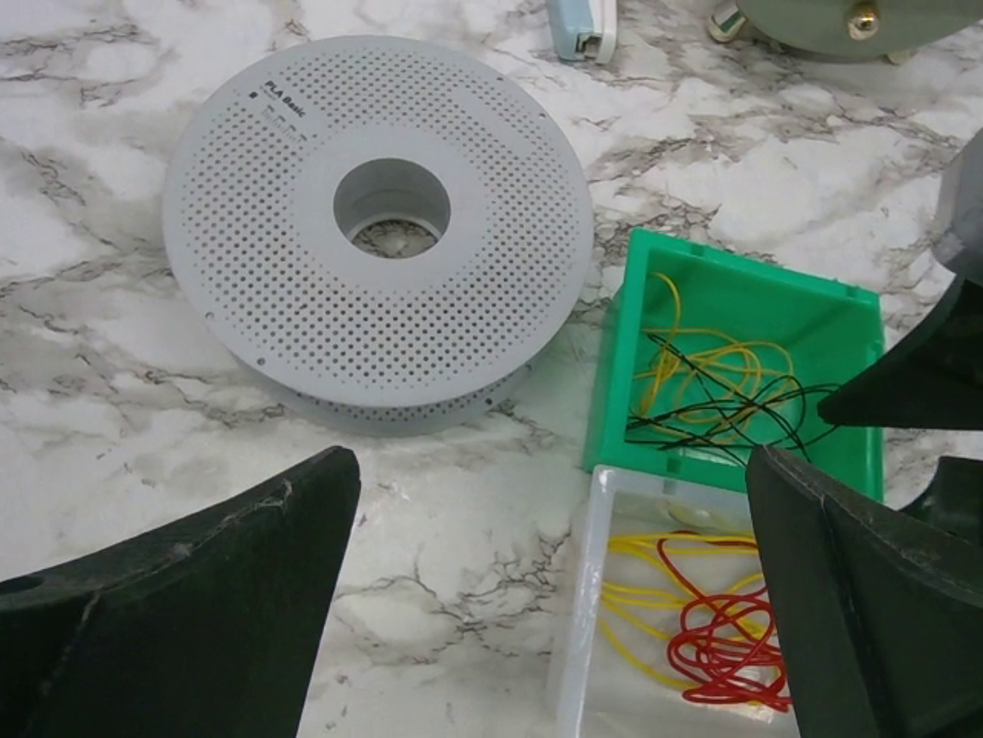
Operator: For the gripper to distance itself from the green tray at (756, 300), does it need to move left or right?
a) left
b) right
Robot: a)
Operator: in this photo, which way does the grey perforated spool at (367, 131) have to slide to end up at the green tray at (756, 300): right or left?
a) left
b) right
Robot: b)
